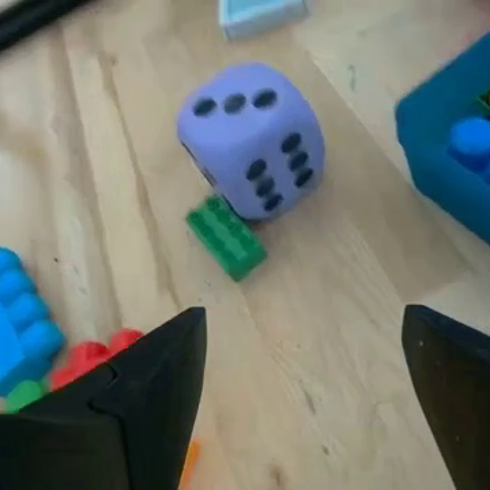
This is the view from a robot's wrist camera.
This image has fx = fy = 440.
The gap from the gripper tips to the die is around 7.7 in.
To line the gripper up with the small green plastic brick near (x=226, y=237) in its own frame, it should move 1.4 in to the left and 1.9 in down.
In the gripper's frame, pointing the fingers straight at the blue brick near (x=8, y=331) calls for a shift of 7.7 in to the left and 4.5 in down.
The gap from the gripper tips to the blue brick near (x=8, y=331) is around 11.4 in.
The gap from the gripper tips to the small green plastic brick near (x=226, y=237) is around 8.3 in.
